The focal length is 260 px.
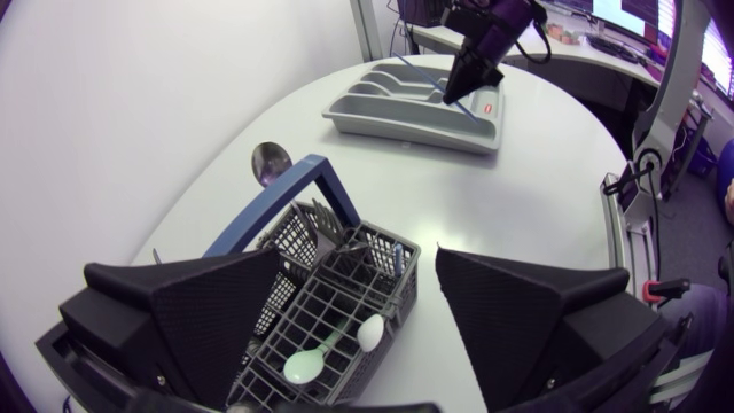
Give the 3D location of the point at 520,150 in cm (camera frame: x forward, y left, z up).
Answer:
(41.6, -30.8, 6.8)

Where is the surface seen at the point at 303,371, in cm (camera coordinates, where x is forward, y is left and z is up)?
(13.6, 3.4, -12.0)

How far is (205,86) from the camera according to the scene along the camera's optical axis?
578 millimetres

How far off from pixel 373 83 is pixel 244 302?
60.1cm

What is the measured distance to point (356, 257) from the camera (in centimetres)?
21.0

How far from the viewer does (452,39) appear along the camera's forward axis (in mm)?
910

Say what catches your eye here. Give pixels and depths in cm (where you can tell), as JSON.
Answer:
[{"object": "blue hoop handle", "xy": [291, 182]}, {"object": "white spoon", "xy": [372, 333], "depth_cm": 14.4}, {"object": "pale green spoon", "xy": [306, 366], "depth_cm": 14.1}]

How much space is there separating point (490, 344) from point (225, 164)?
0.665 meters

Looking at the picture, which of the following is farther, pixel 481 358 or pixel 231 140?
pixel 231 140

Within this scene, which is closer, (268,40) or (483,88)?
(483,88)

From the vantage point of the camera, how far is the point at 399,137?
49.3 cm

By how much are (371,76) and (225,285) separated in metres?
0.658

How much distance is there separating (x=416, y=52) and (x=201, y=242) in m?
1.368

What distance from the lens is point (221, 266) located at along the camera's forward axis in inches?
2.52

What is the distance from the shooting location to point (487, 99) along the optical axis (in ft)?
1.778

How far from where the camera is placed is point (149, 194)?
0.493m

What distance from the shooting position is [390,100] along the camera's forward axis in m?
0.525

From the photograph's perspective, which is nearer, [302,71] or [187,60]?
[187,60]
